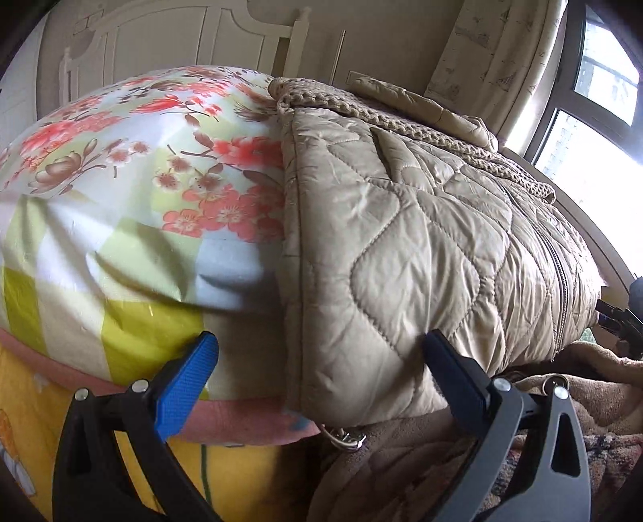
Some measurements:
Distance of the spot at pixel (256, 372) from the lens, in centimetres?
10.5 cm
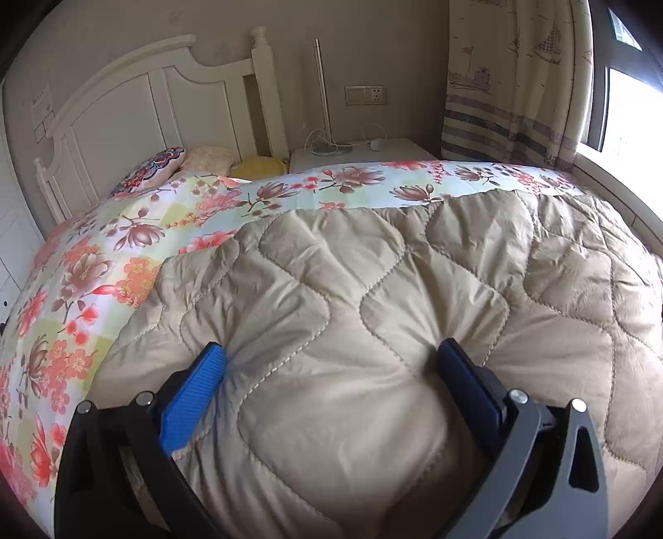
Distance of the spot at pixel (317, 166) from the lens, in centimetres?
80.2 cm
